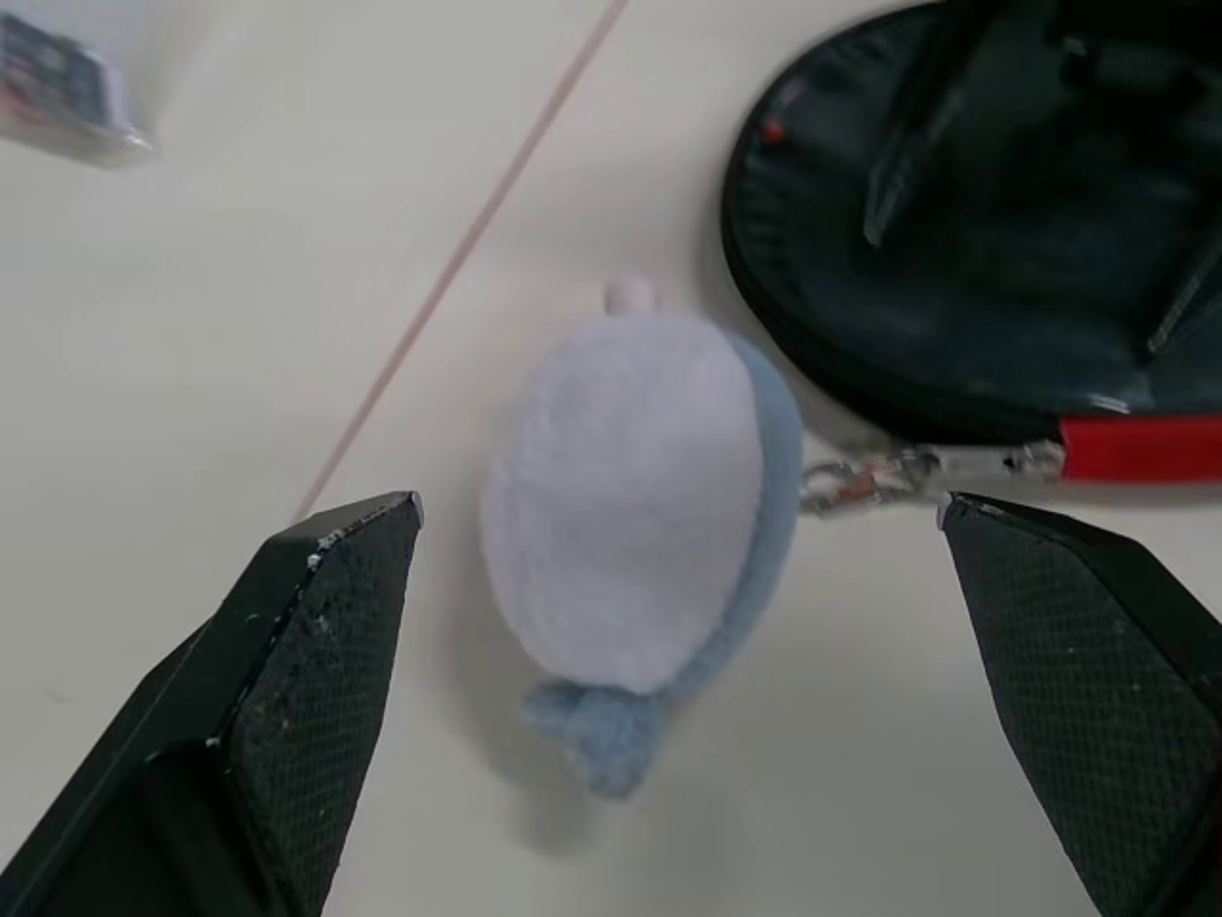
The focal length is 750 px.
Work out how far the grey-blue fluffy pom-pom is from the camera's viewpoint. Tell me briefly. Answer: The grey-blue fluffy pom-pom sits about 14.1cm away.
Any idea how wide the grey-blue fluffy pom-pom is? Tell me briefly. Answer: I'd put it at 2.4cm.
